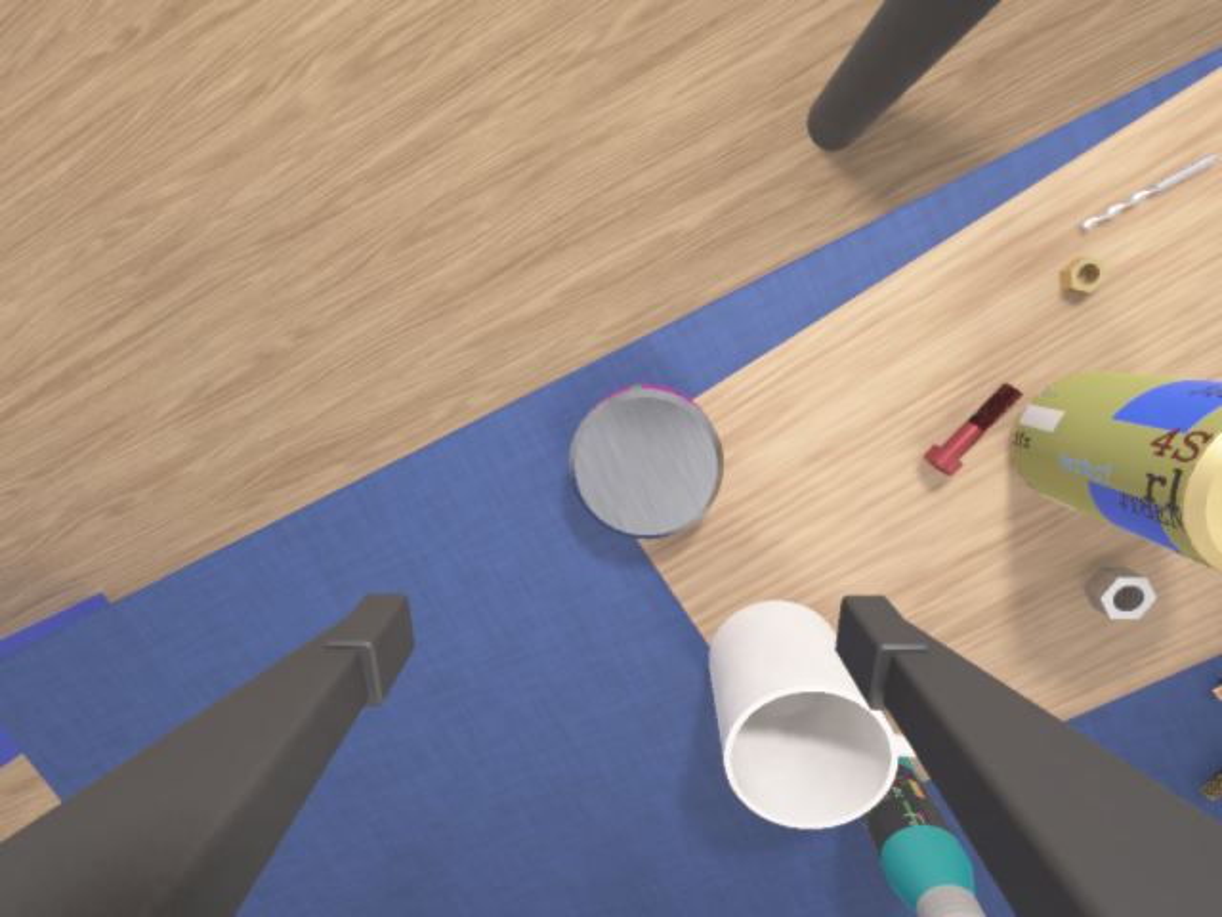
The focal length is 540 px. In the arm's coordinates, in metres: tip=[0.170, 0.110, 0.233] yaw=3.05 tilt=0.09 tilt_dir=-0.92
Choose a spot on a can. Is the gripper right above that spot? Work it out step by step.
Can: pixel (646, 463)
Spot straight below the gripper: (644, 432)
Gap right in the picture ≈ 0.002 m
Gap up in the picture ≈ -0.017 m
Picture right, in the arm's axes = (cos(yaw), sin(yaw)) = (cos(3.05), sin(3.05)) = (-0.996, 0.091)
Picture up, in the arm's axes = (-sin(yaw), cos(yaw)) = (-0.091, -0.996)
Move = gap right · picture right + gap up · picture up = 0.002 · (-0.996, 0.091) + (-0.017) · (-0.091, -0.996) = (0.000, 0.017) m
Goal = tip + move = (0.170, 0.110) + (0.000, 0.017) = (0.170, 0.127) m
Length of the move = √(0.000² + 0.017²) = 0.017 m
Lined up (within 0.02 m)? 0.017 < 0.02, so yes
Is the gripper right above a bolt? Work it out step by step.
Bolt: pixel (972, 430)
Spot straight below the gripper: (644, 432)
Gap right in the picture ≈ 0.178 m
Gap up in the picture ≈ -0.001 m
Picture right, in the arm's axes = (cos(yaw), sin(yaw)) = (cos(3.05), sin(3.05)) = (-0.996, 0.091)
Picture up, in the arm's axes = (-sin(yaw), cos(yaw)) = (-0.091, -0.996)
Move = gap right · picture right + gap up · picture up = 0.178 · (-0.996, 0.091) + (-0.001) · (-0.091, -0.996) = (-0.177, 0.017) m
Goal = tip + move = (0.170, 0.110) + (-0.177, 0.017) = (-0.007, 0.127) m
Length of the move = √((-0.177)² + 0.017²) = 0.178 m
Lined up (within 0.02 m)? 0.178 ≥ 0.02, so no
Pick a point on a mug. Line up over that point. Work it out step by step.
Mug: pixel (799, 734)
Spot straight below the gripper: (644, 432)
Gap right in the picture ≈ 0.098 m
Gap up in the picture ≈ -0.193 m
Picture right, in the arm's axes = (cos(yaw), sin(yaw)) = (cos(3.05), sin(3.05)) = (-0.996, 0.091)
Picture up, in the arm's axes = (-sin(yaw), cos(yaw)) = (-0.091, -0.996)
Move = gap right · picture right + gap up · picture up = 0.098 · (-0.996, 0.091) + (-0.193) · (-0.091, -0.996) = (-0.080, 0.201) m
Goal = tip + move = (0.170, 0.110) + (-0.080, 0.201) = (0.090, 0.311) m
Length of the move = √((-0.080)² + 0.201²) = 0.216 m
Lined up before moving (within 0.02 m)? 0.216 ≥ 0.02, so no
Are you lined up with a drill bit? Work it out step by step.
Drill bit: pixel (1154, 190)
Spot straight below the gripper: (644, 432)
Gap right in the picture ≈ 0.252 m
Gap up in the picture ≈ 0.120 m
Picture right, in the arm's axes = (cos(yaw), sin(yaw)) = (cos(3.05), sin(3.05)) = (-0.996, 0.091)
Picture up, in the arm's axes = (-sin(yaw), cos(yaw)) = (-0.091, -0.996)
Move = gap right · picture right + gap up · picture up = 0.252 · (-0.996, 0.091) + 0.120 · (-0.091, -0.996) = (-0.262, -0.097) m
Goal = tip + move = (0.170, 0.110) + (-0.262, -0.097) = (-0.092, 0.013) m
Length of the move = √((-0.262)² + (-0.097)²) = 0.279 m
Lined up (within 0.02 m)? 0.279 ≥ 0.02, so no
